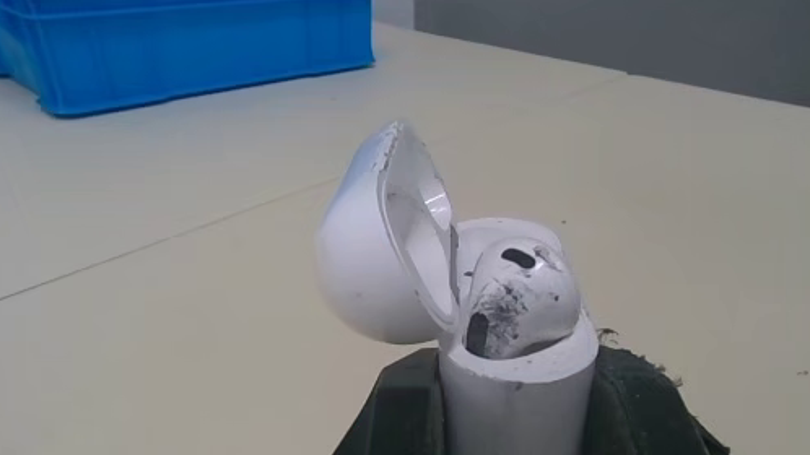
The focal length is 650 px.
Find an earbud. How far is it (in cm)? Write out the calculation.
Location: (519, 307)
Edges: (521, 238), (521, 355)
Size in the image = 355 − 238 = 117 px
True size ≈ 1.5 cm
Depth = focal length × true size / size in the image = 650 × 1.5 / 117 = 8.3 cm
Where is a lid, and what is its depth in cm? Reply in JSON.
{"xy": [426, 234], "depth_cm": 8.7}
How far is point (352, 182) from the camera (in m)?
0.080
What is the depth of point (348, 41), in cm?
61.9
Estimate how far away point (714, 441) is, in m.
0.069
